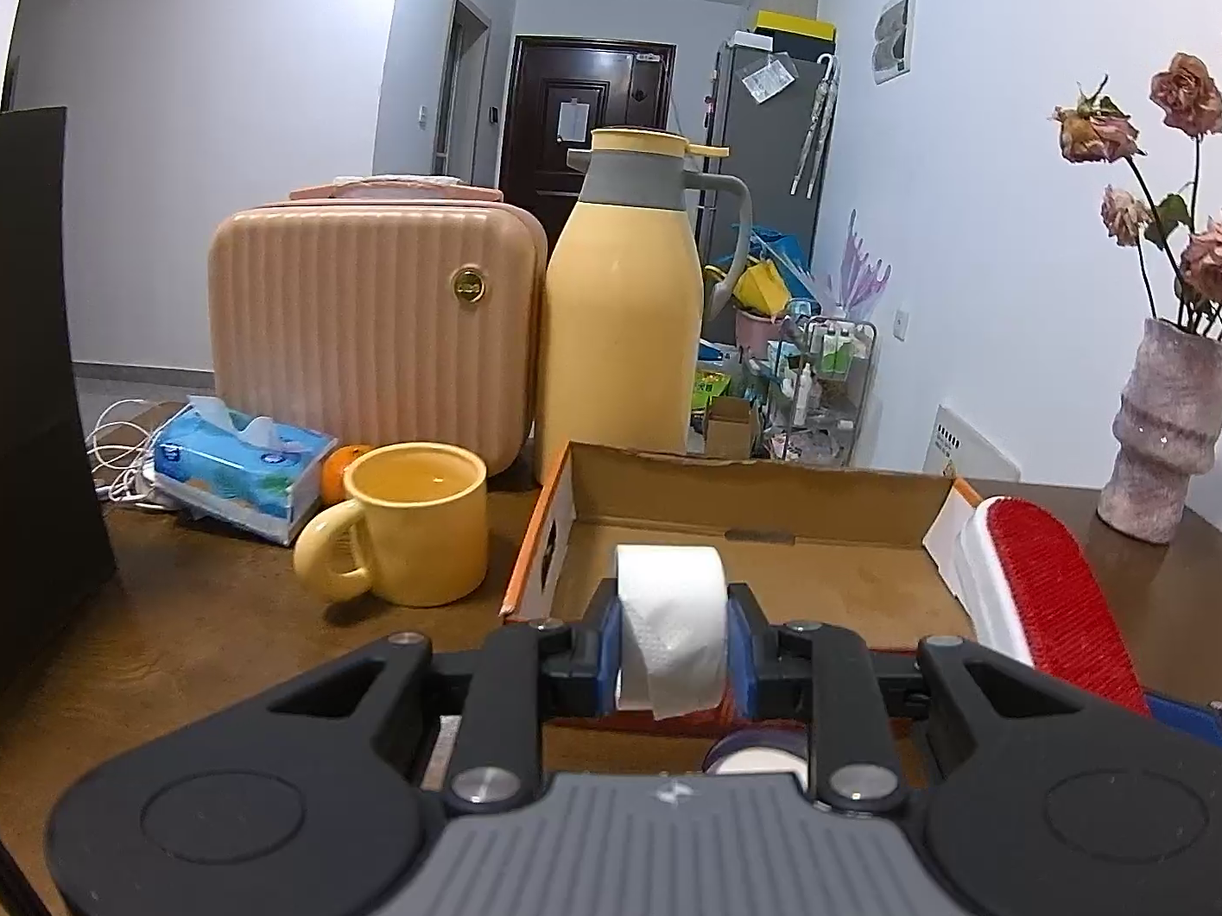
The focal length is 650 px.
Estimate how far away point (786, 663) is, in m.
0.102
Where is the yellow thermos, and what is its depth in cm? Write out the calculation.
Pixel: (624, 303)
Opposite edges: (544, 296), (701, 325)
Span in the image = sqrt((701 - 544)^2 + (325 - 296)^2) = 160 px
True span ≈ 13.4 cm
Depth = focal length * true span / span in the image = 650 * 13.4 / 160 = 54.4 cm
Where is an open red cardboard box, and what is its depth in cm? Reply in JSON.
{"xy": [767, 553], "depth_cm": 50.3}
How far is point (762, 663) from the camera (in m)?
0.102
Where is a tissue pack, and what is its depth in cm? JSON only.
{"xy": [236, 467], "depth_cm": 38.9}
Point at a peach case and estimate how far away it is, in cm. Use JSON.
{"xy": [370, 329], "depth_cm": 47.7}
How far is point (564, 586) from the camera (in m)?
0.429
